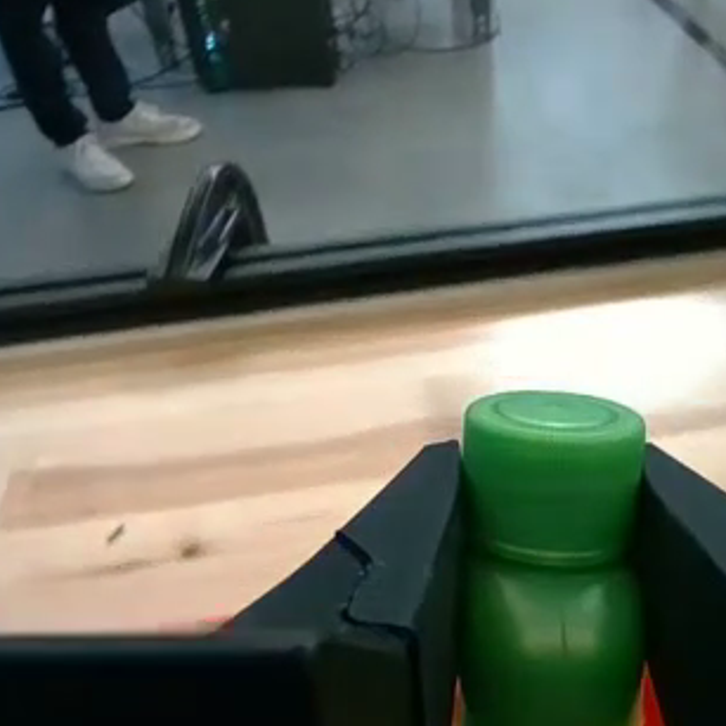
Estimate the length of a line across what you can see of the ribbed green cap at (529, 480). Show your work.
Physical size ≈ 2.0 cm
Edges: (469, 480), (639, 480)
Size in the image = 639 − 469 = 170 px
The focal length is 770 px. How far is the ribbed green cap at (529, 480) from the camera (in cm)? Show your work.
Distance from the camera = focal length × physical size / size in the image = 770 × 2.0 / 170 = 9.1 cm
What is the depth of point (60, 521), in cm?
24.0
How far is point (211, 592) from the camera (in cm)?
22.0
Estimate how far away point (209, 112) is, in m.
2.853
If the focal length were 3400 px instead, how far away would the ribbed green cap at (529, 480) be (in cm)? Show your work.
Distance from the camera = focal length × physical size / size in the image = 3400 × 2.0 / 170 = 40.0 cm
